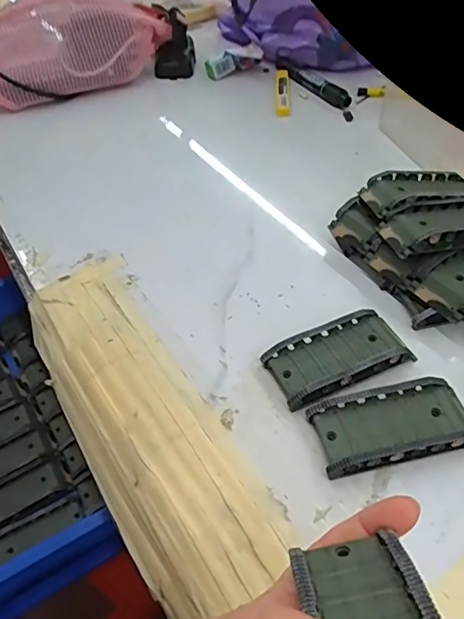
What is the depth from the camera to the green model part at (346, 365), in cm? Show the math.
Edges: (275, 382), (394, 332)
True size across the view ≈ 8.7 cm
Apparent size = √((394 − 275)² + (382 − 332)²) = 129 px
Focal length ≈ 490 px
Distance = focal length × true size ÷ apparent size = 490 × 8.7 ÷ 129 = 33.0 cm
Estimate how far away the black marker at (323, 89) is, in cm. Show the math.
Edges: (287, 70), (351, 103)
True size across the view ≈ 8.8 cm
Apparent size = √((351 − 287)² + (103 − 70)²) = 72 px
Distance = focal length × true size ÷ apparent size = 490 × 8.8 ÷ 72 = 59.9 cm
